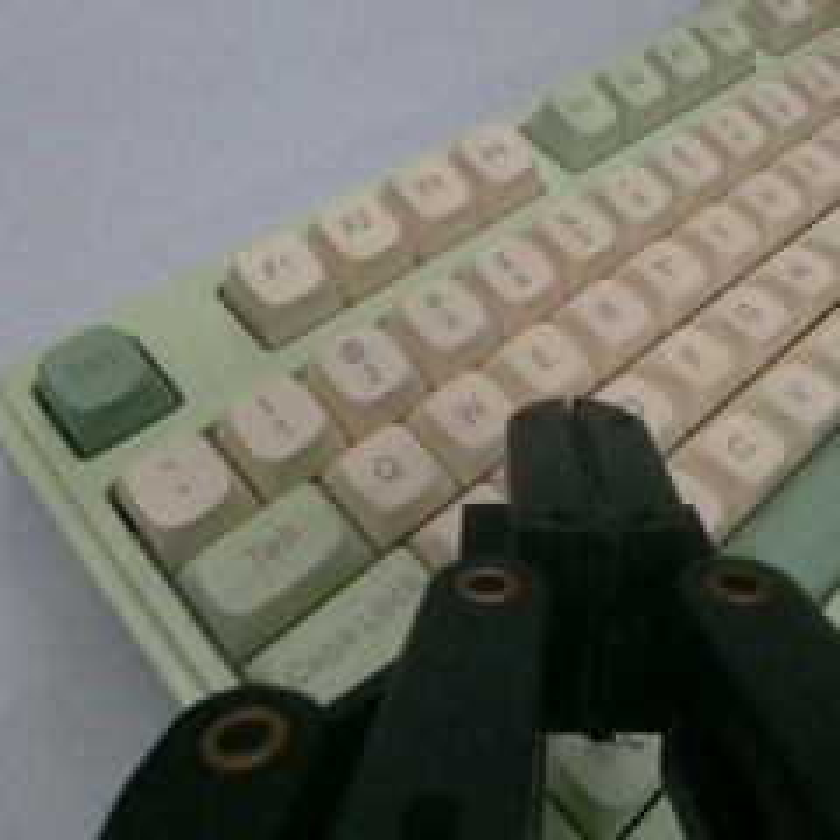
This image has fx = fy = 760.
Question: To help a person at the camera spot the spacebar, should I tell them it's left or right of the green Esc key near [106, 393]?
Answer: Right.

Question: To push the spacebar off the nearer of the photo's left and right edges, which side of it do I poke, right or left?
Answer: Left.

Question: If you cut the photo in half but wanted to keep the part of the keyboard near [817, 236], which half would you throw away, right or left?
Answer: Left.

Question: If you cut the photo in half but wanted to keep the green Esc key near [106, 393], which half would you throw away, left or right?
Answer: Right.

